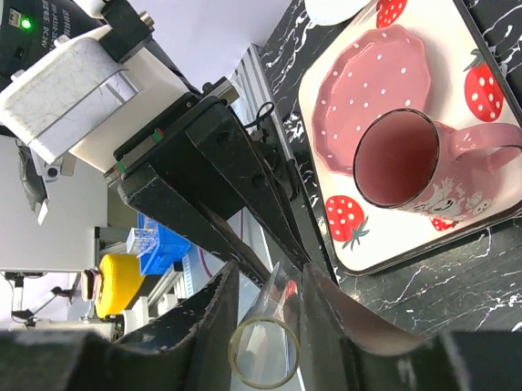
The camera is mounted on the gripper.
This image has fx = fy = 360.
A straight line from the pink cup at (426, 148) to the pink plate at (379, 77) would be 6.9 in long.
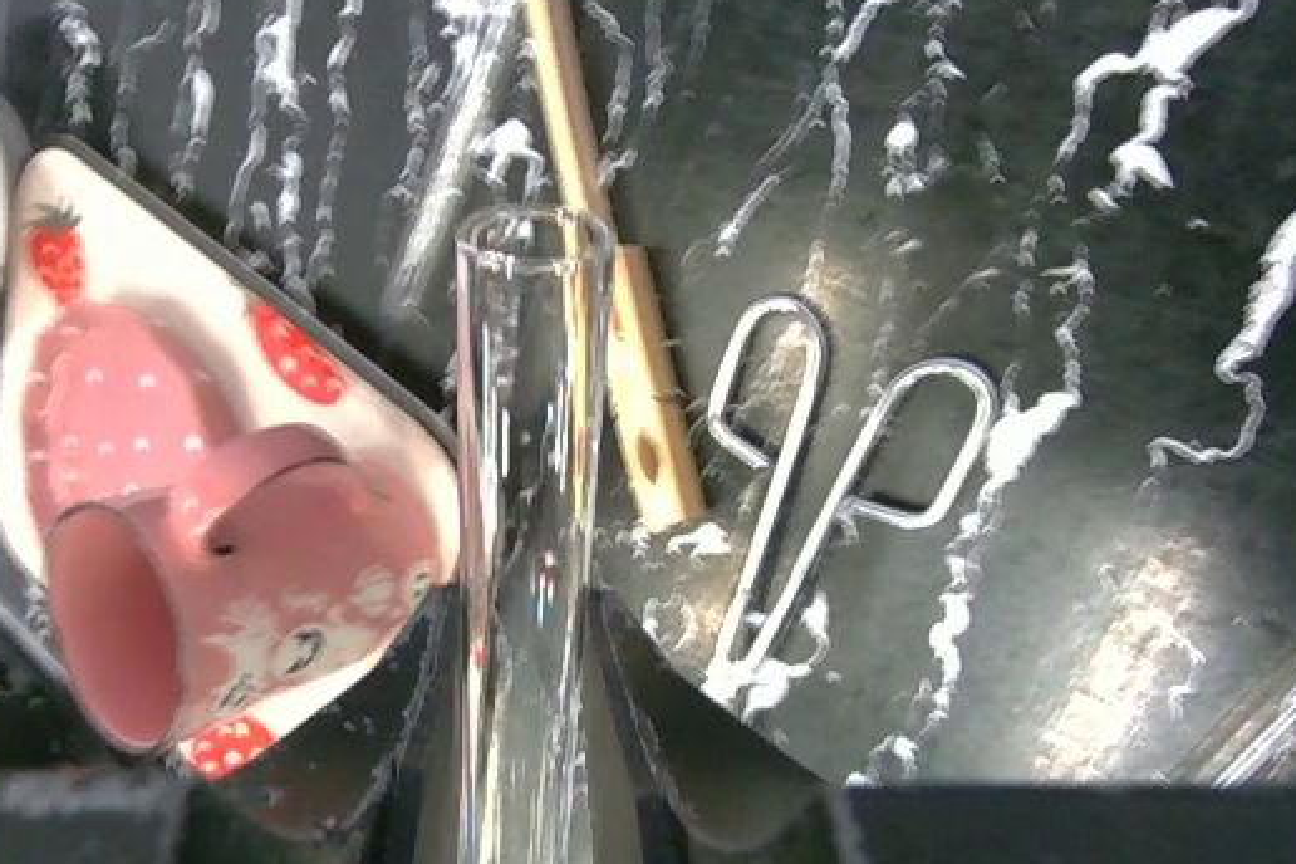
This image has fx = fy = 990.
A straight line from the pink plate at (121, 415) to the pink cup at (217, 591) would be 9.2 in long.
